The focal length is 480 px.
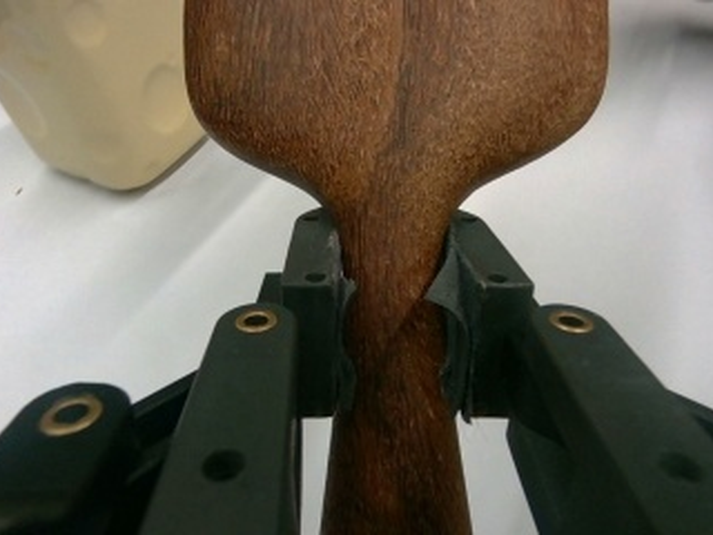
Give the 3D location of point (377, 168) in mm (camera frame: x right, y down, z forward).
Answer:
(4, -19, 94)

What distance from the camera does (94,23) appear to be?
0.189 metres

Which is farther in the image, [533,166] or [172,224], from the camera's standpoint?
[533,166]

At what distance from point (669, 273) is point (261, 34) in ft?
0.679

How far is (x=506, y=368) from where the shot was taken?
0.080 meters

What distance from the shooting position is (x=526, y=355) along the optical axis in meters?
0.074

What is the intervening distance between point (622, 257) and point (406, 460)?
182 millimetres

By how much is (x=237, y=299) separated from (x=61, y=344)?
0.241 feet

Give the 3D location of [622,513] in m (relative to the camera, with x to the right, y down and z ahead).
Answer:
(0.027, 0.025, 0.049)

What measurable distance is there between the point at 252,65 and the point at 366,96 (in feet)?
0.074

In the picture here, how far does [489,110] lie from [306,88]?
36mm

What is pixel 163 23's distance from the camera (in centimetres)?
21.8

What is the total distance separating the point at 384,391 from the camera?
8.7 centimetres

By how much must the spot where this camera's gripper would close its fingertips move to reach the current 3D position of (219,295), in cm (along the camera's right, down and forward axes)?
(-6.9, 0.6, 9.9)

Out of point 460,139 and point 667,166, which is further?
point 667,166

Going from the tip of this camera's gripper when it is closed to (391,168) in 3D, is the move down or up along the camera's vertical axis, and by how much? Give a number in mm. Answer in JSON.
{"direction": "up", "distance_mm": 26}

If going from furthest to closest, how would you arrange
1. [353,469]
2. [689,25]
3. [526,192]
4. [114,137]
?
[689,25], [526,192], [114,137], [353,469]

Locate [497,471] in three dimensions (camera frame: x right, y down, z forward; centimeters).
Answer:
(4.8, 6.9, 16.3)

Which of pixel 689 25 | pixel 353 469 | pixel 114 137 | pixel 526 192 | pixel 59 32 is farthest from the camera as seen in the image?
pixel 689 25

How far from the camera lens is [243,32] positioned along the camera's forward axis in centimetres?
9.2

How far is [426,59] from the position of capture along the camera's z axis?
0.093m

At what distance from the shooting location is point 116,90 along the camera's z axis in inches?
8.23

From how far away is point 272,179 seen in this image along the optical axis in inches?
10.25

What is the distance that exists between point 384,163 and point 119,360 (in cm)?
15.1

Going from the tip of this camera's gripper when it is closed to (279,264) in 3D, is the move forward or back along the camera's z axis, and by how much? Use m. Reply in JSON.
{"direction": "forward", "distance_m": 0.110}

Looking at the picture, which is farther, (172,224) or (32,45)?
(172,224)

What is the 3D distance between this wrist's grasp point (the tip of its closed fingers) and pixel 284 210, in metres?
0.145
